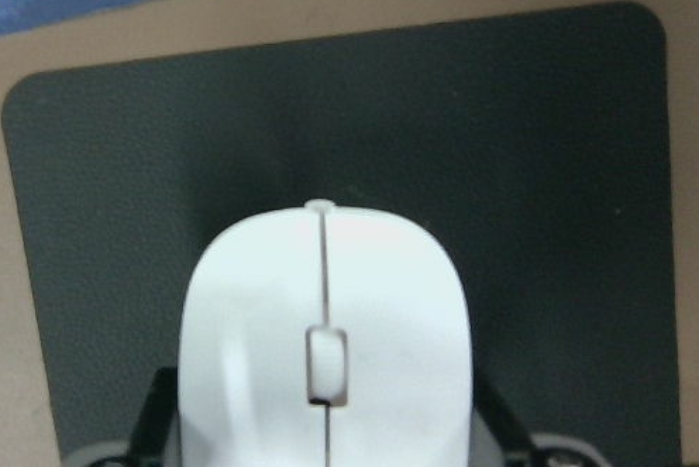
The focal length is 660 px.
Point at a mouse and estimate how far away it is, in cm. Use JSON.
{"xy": [326, 352], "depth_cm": 12.5}
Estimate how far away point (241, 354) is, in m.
0.126
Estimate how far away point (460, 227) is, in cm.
16.8
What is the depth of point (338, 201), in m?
0.167
